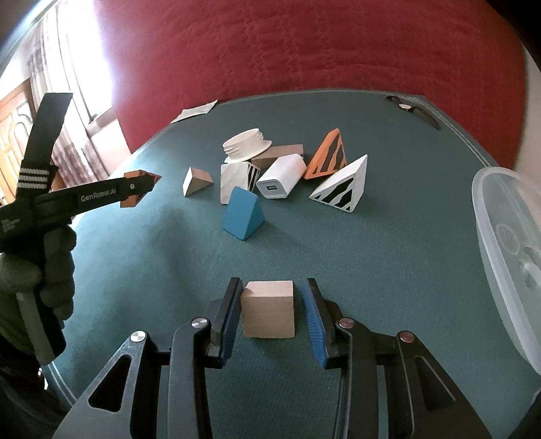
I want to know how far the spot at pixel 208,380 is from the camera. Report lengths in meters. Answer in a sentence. From the viewpoint of this photo, the spot at pixel 208,380 is 0.098 meters away.
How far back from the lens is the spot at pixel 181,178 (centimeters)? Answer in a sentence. From where the picture was taken, the spot at pixel 181,178 is about 26.4 centimeters away.
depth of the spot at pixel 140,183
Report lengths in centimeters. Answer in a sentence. In this image, the depth of the spot at pixel 140,183 is roughly 18.0 centimeters.
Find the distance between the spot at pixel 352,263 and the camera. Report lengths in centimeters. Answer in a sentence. The camera is separated from the spot at pixel 352,263 by 13.3 centimeters.
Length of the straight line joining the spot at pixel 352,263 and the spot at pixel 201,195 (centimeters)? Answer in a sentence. Taking depth into account, the spot at pixel 352,263 and the spot at pixel 201,195 are 17.3 centimeters apart.
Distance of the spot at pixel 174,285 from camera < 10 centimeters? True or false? False
